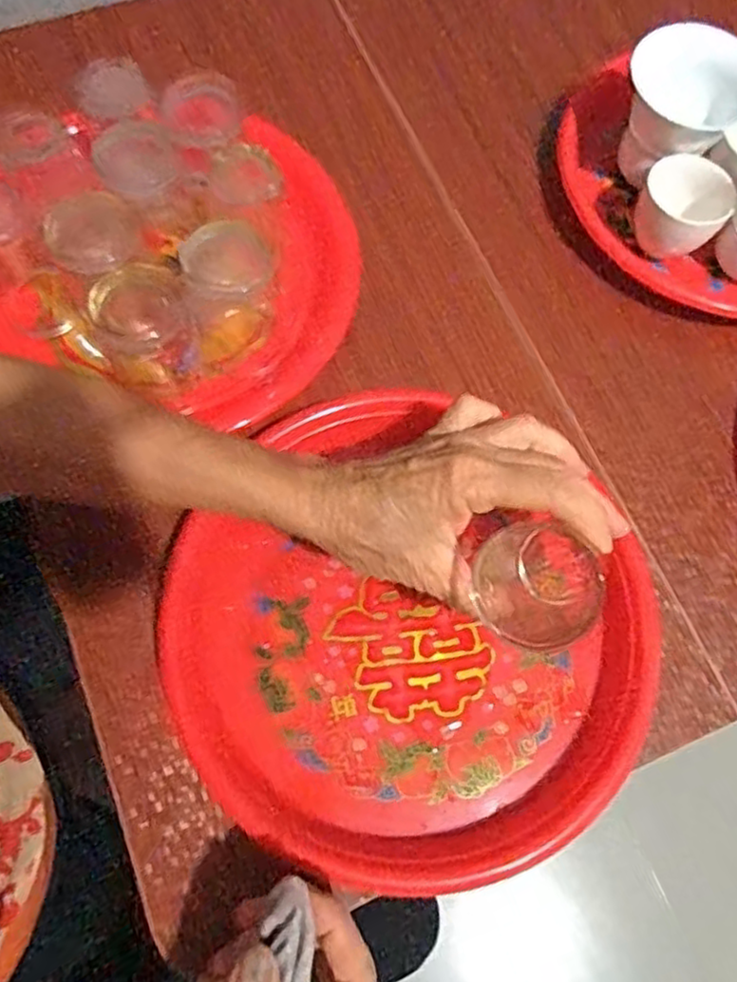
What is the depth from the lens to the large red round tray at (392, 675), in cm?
37.3
